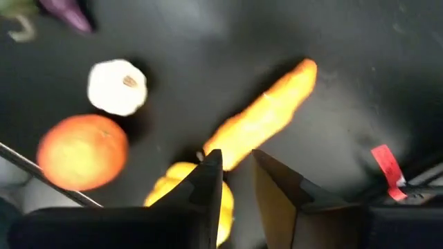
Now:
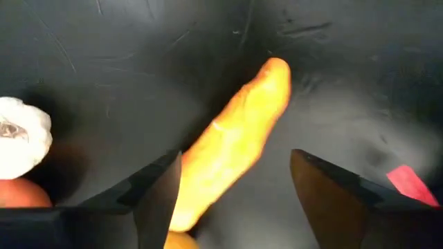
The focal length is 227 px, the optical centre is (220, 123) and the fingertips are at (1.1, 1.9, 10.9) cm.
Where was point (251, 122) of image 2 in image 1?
[289, 98]
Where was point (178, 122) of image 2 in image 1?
[231, 93]
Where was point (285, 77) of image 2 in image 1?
[314, 73]
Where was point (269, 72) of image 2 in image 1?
[304, 67]
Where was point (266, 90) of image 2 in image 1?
[302, 79]
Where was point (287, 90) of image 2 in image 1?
[314, 80]
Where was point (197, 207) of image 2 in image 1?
[238, 154]
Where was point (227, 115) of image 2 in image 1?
[273, 91]
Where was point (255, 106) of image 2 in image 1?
[293, 88]
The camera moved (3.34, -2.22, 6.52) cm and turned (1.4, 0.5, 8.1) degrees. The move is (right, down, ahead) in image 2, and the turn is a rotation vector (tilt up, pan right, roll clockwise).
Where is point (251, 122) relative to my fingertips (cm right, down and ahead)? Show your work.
Match in image 1: (289, 98)
Lens distortion: small
With the camera's turn undone = (289, 98) rotated by (-1.4, -0.5, -8.1) degrees = (283, 94)
Shift in x = 283 - 251 = 32 px
Pixels from centre = 283 - 220 = 63 px
Depth = (focal length × move right - pixels from centre × move ahead) / shift = (227 × 3.34 - 63 × 6.52) / 32 = (758.18 - 410.76) / 32 = 347.42 / 32 = 10.9 cm
Right of the camera = (x - centre x) × depth / focal length = (251 - 220) × 10.9 / 227 = 1.5 cm
Down from the camera = (y - centre y) × depth / focal length = (122 - 123) × 10.9 / 227 = 0.0 cm
Offset = (right, down, depth) - fingertips = (1.5, 0.0, 10.9) - (1.1, 1.9, 10.9) = (0.4, -1.9, 0.0) cm
Would the fingertips close on that exact spot? no
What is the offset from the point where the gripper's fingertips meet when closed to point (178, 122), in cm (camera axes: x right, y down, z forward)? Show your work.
Match in image 1: (231, 93)
Lens distortion: small
With the camera's turn undone = (231, 93) rotated by (-1.4, -0.5, -8.1) degrees = (225, 98)
Shift in x = 225 - 178 = 47 px
Pixels from centre = 225 - 220 = 5 px
Depth = (focal length × move right - pixels from centre × move ahead) / shift = (227 × 3.34 - 5 × 6.52) / 47 = (758.18 - 32.6) / 47 = 725.58 / 47 = 15.4 cm
Right of the camera = (x - centre x) × depth / focal length = (178 - 220) × 15.4 / 227 = -2.8 cm
Down from the camera = (y - centre y) × depth / focal length = (122 - 123) × 15.4 / 227 = -0.1 cm
Offset = (right, down, depth) - fingertips = (-2.8, -0.1, 15.4) - (1.1, 1.9, 10.9) = (-3.9, -2.0, 4.5) cm
Would the fingertips close on that exact spot? no
